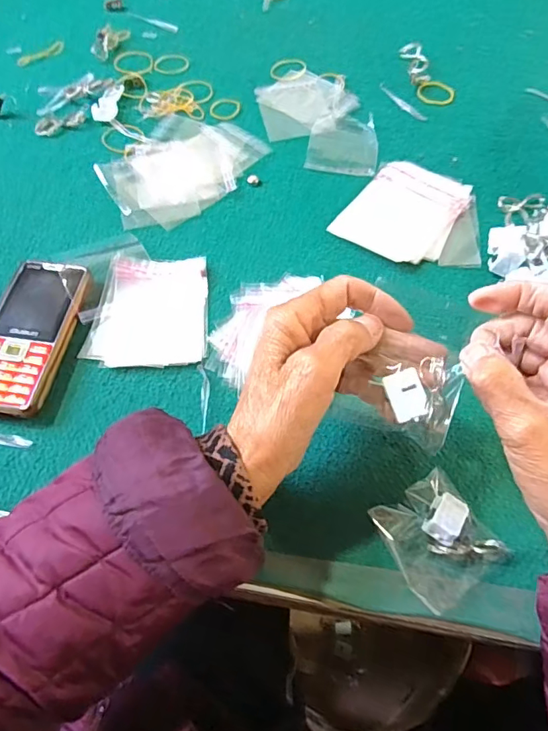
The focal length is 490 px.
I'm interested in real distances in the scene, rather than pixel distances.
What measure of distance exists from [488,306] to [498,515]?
138 millimetres

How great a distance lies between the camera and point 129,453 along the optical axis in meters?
0.248

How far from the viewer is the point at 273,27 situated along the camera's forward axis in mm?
578

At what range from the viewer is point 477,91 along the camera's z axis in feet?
1.703

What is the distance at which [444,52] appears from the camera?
0.547 meters

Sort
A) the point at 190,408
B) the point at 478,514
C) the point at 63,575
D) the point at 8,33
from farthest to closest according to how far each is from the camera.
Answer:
1. the point at 8,33
2. the point at 190,408
3. the point at 478,514
4. the point at 63,575

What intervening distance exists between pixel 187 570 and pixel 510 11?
716mm

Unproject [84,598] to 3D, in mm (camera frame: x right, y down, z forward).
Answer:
(-90, 111, 232)

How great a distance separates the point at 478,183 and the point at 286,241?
190 mm

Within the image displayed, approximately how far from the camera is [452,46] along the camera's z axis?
0.553 m

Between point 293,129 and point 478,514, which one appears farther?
point 293,129

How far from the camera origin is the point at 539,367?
264 millimetres

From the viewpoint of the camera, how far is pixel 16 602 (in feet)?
0.766

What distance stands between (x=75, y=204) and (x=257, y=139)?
0.184m

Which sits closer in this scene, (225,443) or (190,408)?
(225,443)

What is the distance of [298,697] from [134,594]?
27.2 centimetres

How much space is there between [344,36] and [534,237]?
1.179 feet

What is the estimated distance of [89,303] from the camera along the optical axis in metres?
0.377

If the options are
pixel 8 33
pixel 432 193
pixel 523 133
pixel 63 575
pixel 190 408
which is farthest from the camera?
pixel 8 33

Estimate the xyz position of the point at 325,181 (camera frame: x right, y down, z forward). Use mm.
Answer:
(47, -170, 452)

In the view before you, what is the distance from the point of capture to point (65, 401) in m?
0.349

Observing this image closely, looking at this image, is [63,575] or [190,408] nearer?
[63,575]

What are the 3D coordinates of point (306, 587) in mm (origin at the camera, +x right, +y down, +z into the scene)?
(20, 134, 295)
